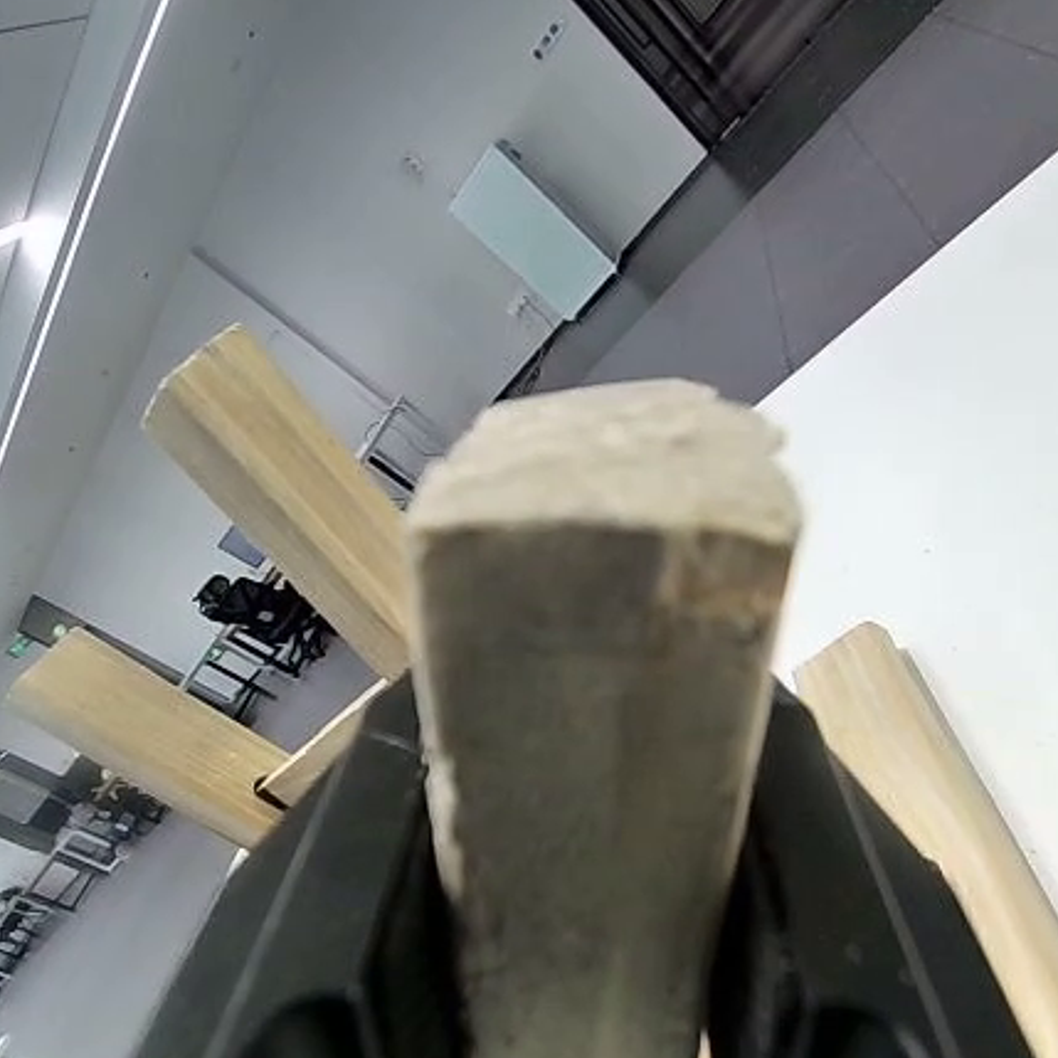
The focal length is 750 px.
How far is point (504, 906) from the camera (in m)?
0.06
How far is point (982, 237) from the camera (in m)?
0.37
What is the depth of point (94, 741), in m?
0.27
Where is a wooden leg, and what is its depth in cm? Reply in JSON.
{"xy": [598, 891], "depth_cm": 6.1}
